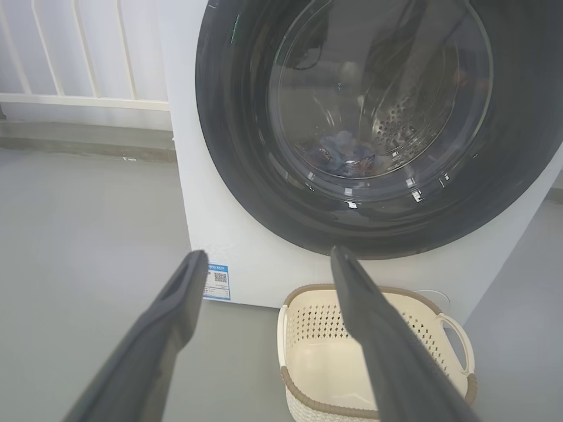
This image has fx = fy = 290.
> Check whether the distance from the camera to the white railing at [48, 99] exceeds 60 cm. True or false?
True.
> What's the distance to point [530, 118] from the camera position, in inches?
14.6 in.
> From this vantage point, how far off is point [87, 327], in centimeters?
60.5 cm.
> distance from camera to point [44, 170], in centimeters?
121.4 cm.
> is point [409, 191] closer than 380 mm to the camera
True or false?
False.
